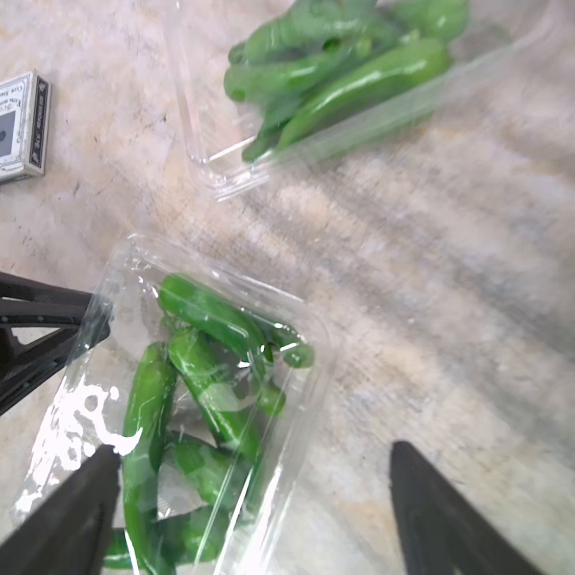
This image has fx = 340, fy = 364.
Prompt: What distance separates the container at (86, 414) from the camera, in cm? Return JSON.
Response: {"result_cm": 25}

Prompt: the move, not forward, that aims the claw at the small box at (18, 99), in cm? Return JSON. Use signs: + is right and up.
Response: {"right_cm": -21, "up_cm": 8}

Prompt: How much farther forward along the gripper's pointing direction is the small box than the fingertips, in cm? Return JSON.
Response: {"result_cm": 27}

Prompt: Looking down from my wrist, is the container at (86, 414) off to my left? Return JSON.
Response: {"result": true}

